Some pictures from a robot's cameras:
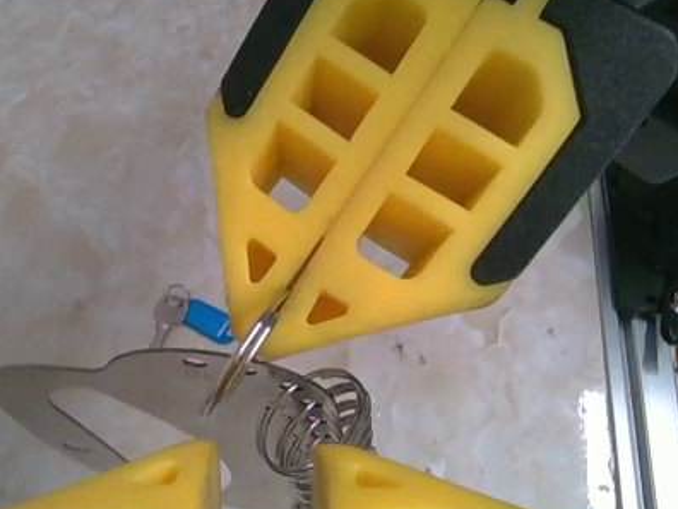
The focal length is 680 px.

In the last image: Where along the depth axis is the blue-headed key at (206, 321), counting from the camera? Looks like 46.3cm.
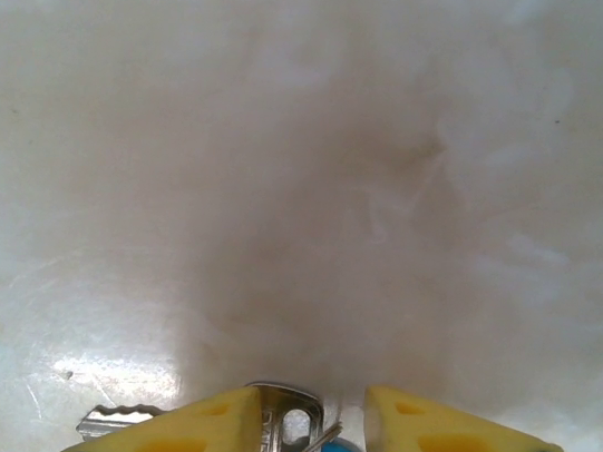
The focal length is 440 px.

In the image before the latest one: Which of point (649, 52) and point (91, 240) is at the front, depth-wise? Point (649, 52) is in front.
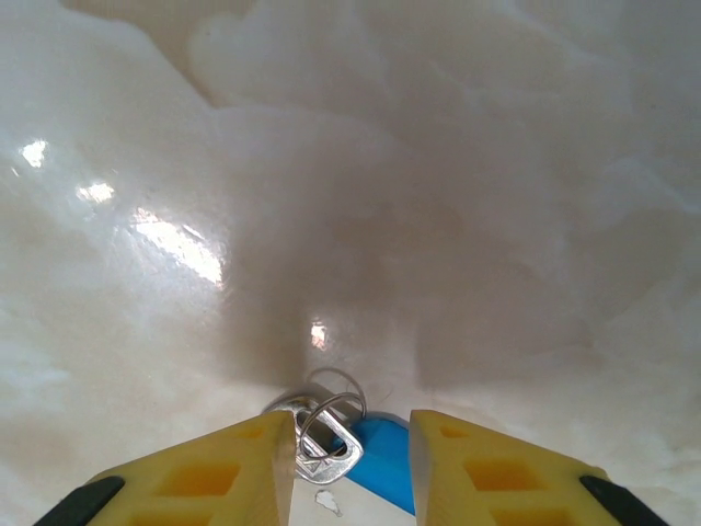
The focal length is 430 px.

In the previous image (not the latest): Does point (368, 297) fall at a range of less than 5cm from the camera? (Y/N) N
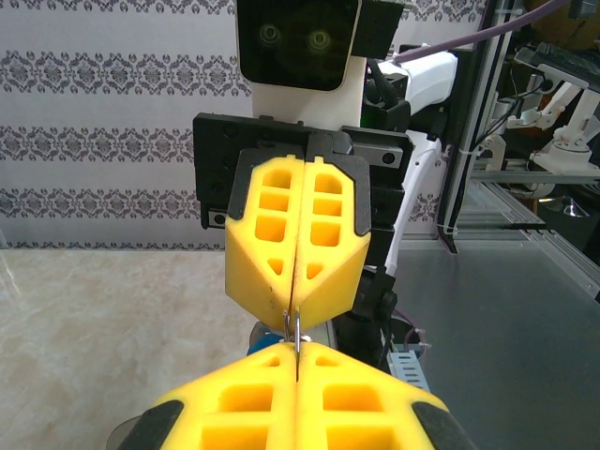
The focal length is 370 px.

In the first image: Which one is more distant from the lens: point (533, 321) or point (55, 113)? That's point (55, 113).
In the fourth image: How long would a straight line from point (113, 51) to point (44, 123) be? Best guess: 20.9cm.
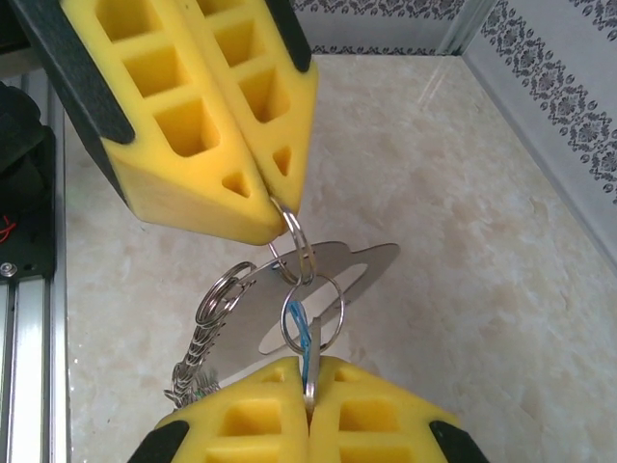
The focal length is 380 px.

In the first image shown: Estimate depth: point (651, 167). Close to 14.4cm.
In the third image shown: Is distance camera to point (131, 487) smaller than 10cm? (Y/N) Y
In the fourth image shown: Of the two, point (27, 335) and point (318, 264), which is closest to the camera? Point (318, 264) is closer to the camera.
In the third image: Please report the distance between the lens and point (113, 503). About 5.9cm.
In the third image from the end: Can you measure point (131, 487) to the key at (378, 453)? It's about 6.0cm.
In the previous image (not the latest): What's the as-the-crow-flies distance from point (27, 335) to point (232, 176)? Roughly 58.4cm in a straight line.
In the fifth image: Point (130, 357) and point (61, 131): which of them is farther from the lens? The farther one is point (61, 131).
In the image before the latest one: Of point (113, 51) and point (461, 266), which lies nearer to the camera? Point (113, 51) is closer.
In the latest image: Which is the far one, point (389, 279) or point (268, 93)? It's point (389, 279).
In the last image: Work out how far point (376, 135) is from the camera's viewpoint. 58.9cm from the camera.
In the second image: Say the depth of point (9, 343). Point (9, 343) sits about 9.2cm away.
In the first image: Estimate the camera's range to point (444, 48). It's roughly 9.4cm from the lens.
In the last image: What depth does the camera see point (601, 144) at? Roughly 58.7cm.
